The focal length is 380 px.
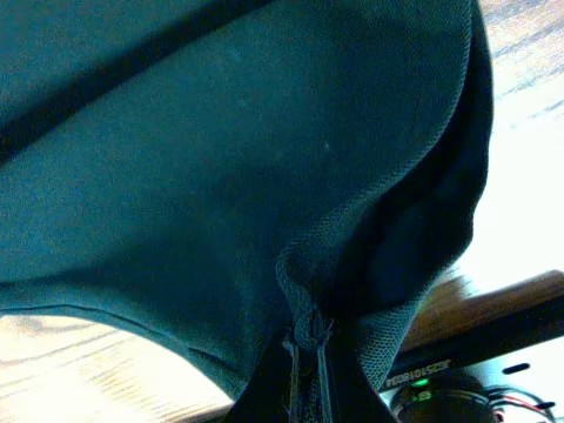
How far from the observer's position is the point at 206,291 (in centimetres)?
22.6

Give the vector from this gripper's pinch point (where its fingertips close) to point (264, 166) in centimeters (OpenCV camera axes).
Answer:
(-1.4, -5.7, 9.9)

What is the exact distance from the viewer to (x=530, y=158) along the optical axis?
175 mm

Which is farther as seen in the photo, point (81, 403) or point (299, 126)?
point (81, 403)

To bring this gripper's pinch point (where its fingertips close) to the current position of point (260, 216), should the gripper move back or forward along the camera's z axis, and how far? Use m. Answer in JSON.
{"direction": "forward", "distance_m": 0.108}

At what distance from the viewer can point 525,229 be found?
0.639ft

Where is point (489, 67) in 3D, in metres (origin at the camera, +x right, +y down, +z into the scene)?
(0.089, -0.062, 0.156)

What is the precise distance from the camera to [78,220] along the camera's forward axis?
0.225m

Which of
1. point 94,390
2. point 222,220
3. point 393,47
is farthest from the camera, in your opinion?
point 94,390

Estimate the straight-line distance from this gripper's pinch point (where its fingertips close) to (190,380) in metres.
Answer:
0.246

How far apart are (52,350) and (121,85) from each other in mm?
230

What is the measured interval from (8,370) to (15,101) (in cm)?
24.2

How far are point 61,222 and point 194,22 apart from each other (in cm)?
13.7

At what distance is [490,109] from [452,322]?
0.139 metres

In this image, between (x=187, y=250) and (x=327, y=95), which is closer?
(x=327, y=95)

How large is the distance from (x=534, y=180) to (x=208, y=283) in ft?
0.599

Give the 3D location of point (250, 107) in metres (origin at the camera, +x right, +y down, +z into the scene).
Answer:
(-0.015, -0.050, 0.183)

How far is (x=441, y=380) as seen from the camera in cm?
22.7

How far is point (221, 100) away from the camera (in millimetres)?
184

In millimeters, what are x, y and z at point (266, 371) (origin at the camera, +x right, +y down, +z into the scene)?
(-3, 28, 67)

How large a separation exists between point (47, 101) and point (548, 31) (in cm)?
23.7

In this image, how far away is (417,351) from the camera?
25.1 centimetres

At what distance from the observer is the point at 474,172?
0.562ft

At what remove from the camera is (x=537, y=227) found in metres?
0.193

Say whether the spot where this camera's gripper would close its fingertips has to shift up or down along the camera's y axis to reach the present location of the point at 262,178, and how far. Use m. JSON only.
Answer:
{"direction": "up", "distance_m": 0.052}

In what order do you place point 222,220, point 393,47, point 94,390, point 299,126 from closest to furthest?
1. point 393,47
2. point 299,126
3. point 222,220
4. point 94,390

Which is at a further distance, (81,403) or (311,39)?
(81,403)
